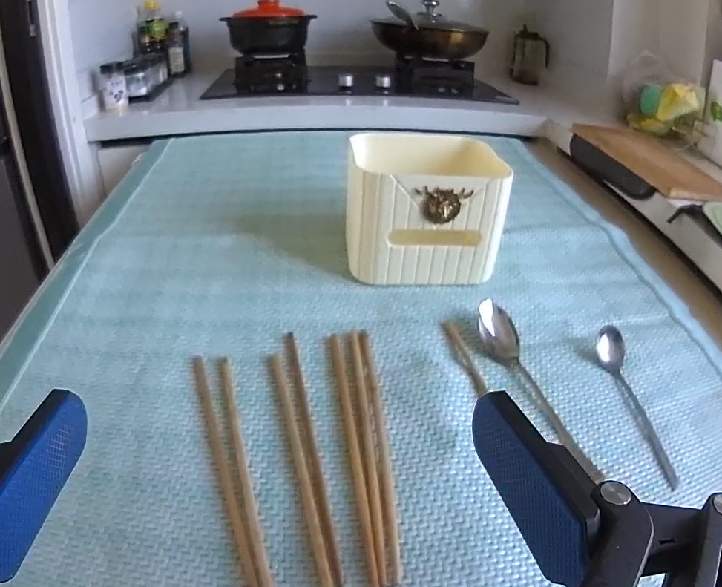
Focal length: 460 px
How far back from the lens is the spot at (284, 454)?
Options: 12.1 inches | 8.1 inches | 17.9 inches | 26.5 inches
12.1 inches
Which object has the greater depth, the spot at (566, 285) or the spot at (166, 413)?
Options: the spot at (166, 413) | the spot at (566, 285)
the spot at (566, 285)
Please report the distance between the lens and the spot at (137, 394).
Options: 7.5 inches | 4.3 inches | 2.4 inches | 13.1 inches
13.1 inches
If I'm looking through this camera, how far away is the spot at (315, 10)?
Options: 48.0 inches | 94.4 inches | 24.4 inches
48.0 inches
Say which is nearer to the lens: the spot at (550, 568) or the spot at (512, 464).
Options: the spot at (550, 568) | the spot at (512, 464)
the spot at (550, 568)
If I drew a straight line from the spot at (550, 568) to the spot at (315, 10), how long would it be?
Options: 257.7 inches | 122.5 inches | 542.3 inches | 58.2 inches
58.2 inches
